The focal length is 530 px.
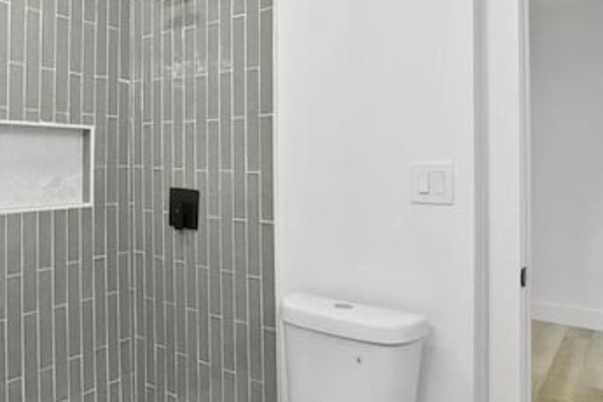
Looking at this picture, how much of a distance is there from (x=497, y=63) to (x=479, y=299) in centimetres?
66

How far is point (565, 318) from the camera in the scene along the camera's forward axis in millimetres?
4324

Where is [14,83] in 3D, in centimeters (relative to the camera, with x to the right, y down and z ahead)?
(-102, -42, 173)

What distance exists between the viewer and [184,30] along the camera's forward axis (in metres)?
2.02

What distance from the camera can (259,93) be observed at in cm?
188

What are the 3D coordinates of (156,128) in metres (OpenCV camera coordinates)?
(-0.61, -0.31, 2.13)

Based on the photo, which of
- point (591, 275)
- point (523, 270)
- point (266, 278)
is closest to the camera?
point (523, 270)

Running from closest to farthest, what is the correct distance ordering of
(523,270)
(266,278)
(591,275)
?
1. (523,270)
2. (266,278)
3. (591,275)

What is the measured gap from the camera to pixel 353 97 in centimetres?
170

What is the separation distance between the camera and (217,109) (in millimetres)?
1968

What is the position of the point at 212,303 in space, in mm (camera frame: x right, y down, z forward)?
(-355, 393, 2046)

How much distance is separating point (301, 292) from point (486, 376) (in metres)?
0.59

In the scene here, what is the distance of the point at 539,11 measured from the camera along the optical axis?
4247 mm

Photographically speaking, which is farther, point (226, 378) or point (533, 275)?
point (533, 275)

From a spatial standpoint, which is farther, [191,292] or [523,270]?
[191,292]

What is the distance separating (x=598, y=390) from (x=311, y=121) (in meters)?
2.38

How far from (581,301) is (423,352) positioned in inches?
123

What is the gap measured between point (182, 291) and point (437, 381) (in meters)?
1.00

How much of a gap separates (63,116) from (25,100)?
170 millimetres

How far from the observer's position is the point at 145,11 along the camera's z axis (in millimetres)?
2124

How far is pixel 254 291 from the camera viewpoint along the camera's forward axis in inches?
76.5

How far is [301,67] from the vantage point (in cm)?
178

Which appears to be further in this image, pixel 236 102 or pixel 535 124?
pixel 535 124
